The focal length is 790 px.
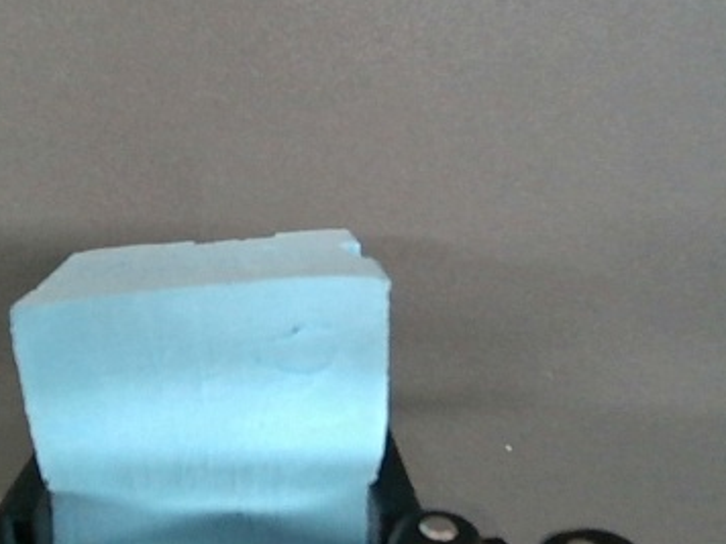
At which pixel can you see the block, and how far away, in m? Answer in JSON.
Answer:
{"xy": [202, 392], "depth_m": 0.123}

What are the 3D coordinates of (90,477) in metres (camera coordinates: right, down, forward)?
(-0.044, 0.033, 0.125)

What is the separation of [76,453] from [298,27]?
0.123 m

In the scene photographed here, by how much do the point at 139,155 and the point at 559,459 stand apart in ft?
0.479

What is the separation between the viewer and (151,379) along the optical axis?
12.2cm

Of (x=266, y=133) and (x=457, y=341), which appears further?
(x=457, y=341)

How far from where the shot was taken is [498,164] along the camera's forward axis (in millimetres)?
217

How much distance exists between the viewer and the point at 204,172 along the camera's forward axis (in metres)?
0.205

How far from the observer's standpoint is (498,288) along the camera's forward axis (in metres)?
0.225

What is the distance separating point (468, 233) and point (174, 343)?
117 mm

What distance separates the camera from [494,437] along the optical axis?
23.5cm

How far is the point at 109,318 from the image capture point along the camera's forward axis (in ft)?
0.388

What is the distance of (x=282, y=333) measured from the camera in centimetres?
12.3

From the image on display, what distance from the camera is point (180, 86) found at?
199 millimetres

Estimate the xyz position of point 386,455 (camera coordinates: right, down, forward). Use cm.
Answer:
(0.4, 3.2, 14.6)

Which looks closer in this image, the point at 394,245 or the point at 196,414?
the point at 196,414

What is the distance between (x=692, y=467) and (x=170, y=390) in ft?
0.586
